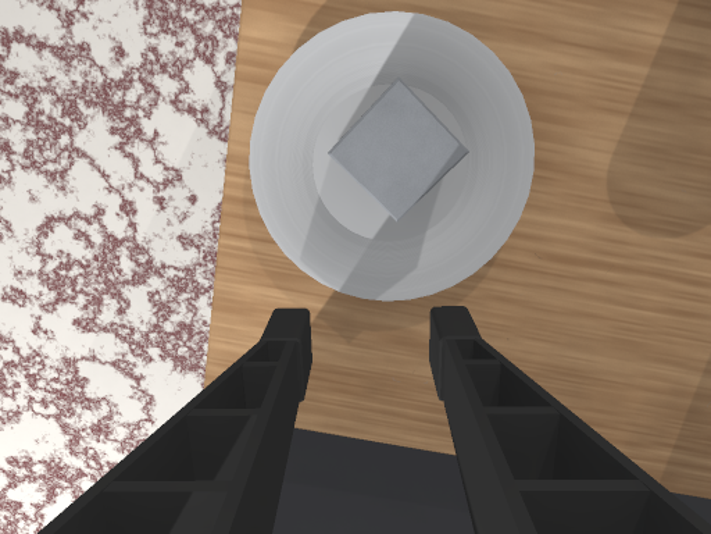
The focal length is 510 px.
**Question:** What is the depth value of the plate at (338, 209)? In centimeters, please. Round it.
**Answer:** about 34 centimetres

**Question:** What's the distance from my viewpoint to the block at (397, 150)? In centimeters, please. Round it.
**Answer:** about 27 centimetres

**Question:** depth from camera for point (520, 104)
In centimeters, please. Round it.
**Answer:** about 30 centimetres

